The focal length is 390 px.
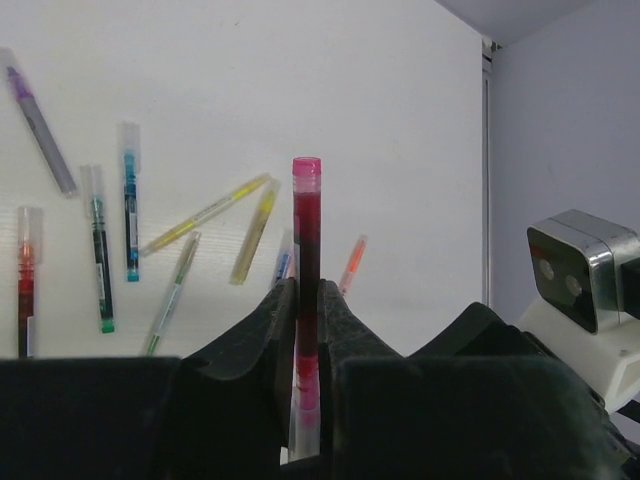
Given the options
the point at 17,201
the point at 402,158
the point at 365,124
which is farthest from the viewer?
the point at 402,158

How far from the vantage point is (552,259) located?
172mm

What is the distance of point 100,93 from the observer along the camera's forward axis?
33.5cm

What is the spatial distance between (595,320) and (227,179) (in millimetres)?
332

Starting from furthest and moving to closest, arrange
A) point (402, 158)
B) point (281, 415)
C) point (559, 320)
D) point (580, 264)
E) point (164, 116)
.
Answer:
point (402, 158), point (164, 116), point (559, 320), point (580, 264), point (281, 415)

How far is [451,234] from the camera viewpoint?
23.75 inches

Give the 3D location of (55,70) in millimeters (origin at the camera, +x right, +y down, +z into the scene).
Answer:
(-219, -143, 317)

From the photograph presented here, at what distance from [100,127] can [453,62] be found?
0.547 m

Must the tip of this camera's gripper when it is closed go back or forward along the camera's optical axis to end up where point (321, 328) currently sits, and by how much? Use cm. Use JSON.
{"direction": "back", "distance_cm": 5.1}

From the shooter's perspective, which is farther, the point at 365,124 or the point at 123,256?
the point at 365,124

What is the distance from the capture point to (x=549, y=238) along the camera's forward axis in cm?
16.8

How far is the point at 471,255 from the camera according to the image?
63.2cm

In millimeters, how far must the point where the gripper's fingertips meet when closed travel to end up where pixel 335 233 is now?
325

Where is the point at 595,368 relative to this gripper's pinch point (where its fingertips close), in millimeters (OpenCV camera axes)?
(117, 34, 8)

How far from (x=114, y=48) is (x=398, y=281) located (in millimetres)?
408

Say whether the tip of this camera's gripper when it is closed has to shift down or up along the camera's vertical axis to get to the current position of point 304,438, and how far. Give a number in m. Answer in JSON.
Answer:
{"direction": "down", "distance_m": 0.068}

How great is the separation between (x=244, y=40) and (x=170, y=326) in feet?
1.006

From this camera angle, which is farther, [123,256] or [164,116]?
[164,116]

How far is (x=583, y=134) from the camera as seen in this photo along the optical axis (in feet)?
1.997

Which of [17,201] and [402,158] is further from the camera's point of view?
[402,158]

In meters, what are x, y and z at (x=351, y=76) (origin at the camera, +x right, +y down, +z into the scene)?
(0.037, -0.219, 0.504)

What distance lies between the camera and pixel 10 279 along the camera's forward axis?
0.957 ft

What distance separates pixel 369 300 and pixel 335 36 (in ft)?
1.108

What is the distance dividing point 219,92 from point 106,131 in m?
0.118

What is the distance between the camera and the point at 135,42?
354mm

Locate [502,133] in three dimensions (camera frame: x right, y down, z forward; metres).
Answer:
(0.333, -0.208, 0.720)

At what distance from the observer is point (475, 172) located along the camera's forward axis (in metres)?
0.653
